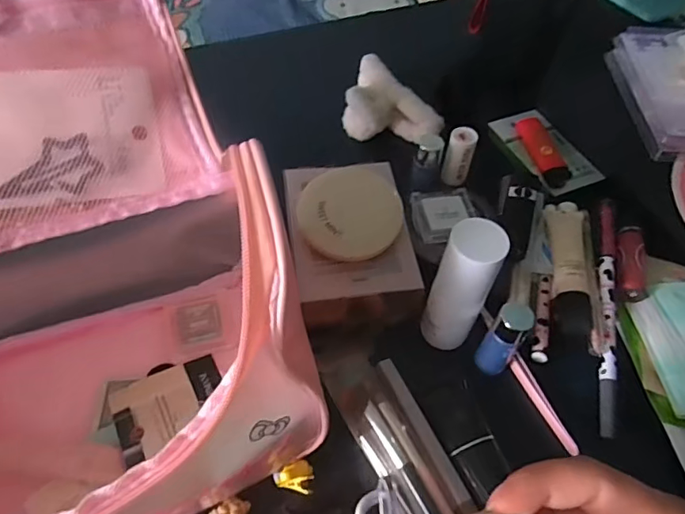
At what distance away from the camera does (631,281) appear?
0.355 m

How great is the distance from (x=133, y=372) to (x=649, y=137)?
0.445 metres

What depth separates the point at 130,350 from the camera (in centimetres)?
32.6

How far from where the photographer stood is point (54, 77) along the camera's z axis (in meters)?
0.259

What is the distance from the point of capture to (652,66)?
0.456 m

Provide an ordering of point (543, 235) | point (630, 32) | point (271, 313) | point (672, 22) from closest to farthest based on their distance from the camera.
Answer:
point (271, 313)
point (543, 235)
point (630, 32)
point (672, 22)

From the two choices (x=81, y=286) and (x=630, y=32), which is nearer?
(x=81, y=286)

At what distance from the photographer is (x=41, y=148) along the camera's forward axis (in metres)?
0.260

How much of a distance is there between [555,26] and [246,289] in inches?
17.32

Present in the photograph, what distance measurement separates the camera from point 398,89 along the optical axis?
0.445 m

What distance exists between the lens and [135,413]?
29.3cm

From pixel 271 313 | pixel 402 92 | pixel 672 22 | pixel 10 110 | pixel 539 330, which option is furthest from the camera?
pixel 672 22

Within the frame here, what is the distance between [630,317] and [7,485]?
39.6 centimetres

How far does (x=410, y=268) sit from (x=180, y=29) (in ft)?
3.336

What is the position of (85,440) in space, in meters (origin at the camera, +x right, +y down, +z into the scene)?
(-0.148, 0.106, 0.290)

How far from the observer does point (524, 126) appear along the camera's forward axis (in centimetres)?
44.9

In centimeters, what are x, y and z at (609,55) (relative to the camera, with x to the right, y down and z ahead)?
(26.1, -19.7, 49.3)

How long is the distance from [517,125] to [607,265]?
16.3 centimetres

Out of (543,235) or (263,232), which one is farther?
(543,235)

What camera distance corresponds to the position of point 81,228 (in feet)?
0.875

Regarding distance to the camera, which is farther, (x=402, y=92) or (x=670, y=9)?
(x=670, y=9)

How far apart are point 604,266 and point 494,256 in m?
0.138

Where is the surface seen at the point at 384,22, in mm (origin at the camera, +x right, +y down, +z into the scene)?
(65, -362, 777)
